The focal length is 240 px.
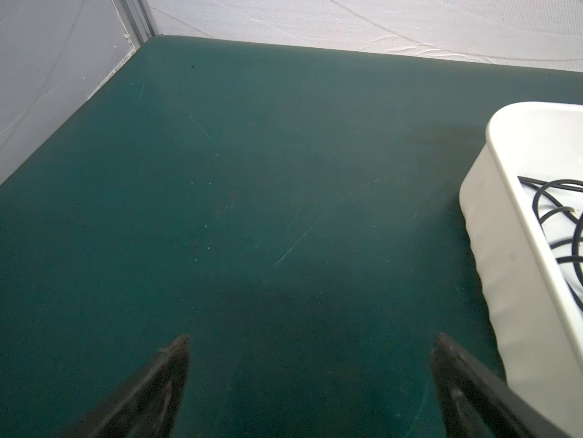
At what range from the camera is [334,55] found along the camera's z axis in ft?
1.10

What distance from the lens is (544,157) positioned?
177 millimetres

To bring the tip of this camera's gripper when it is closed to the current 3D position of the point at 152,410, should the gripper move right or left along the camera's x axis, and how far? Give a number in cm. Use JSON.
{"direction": "left", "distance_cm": 5.0}

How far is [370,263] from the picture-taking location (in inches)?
6.77

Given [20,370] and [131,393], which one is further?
[20,370]

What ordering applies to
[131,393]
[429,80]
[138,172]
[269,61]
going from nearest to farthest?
[131,393] < [138,172] < [429,80] < [269,61]

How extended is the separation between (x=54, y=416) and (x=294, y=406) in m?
0.12

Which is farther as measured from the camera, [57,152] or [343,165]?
[57,152]

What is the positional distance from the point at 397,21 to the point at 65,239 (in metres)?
0.43

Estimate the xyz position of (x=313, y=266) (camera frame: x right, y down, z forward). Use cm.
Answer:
(1.6, 3.1, 17.3)

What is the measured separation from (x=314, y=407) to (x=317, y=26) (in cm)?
41.0

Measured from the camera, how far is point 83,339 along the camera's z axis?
0.16 metres

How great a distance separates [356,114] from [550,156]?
0.17m

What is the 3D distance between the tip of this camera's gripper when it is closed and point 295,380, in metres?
0.06

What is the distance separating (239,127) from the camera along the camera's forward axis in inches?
10.14

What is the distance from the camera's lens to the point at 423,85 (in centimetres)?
29.0

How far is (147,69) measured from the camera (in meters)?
0.33

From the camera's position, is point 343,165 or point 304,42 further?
point 304,42

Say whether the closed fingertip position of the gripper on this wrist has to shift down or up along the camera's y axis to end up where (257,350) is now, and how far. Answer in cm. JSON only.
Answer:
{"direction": "down", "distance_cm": 2.4}

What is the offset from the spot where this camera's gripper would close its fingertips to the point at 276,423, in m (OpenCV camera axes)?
(-0.014, 0.051, 0.035)

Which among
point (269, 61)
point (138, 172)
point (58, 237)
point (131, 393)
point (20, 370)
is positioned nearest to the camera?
point (131, 393)

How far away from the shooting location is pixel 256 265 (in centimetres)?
17.6

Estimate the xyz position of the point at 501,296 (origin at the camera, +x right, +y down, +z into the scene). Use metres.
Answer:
(0.118, 0.041, 0.129)

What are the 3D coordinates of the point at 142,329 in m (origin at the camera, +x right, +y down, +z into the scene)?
(-0.091, 0.063, 0.158)

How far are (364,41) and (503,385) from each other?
404mm

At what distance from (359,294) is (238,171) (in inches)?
5.61

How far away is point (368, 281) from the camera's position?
0.17 m
